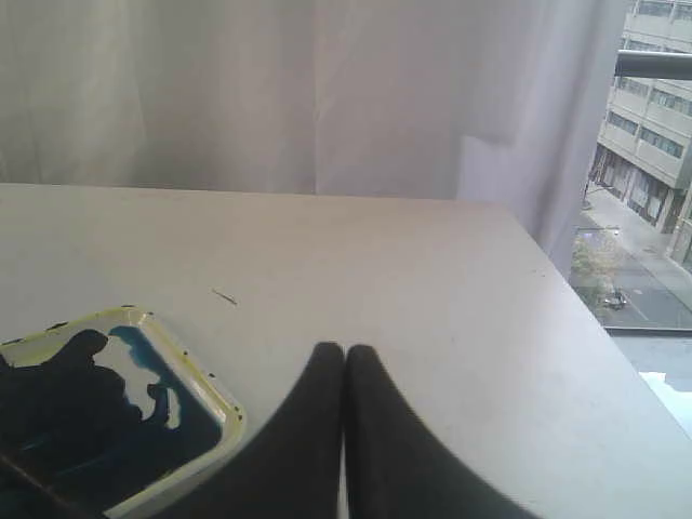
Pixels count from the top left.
1. depth from camera for point (551, 20)
(in m)
0.692
2. depth from camera for point (530, 207)
(in m)
0.824
3. depth from camera for point (306, 145)
(in m)
0.775
4. depth from camera for point (23, 134)
(in m)
0.762
5. depth from camera for point (475, 356)
(in m)
0.461
6. depth from camera for point (667, 280)
(in m)
1.787
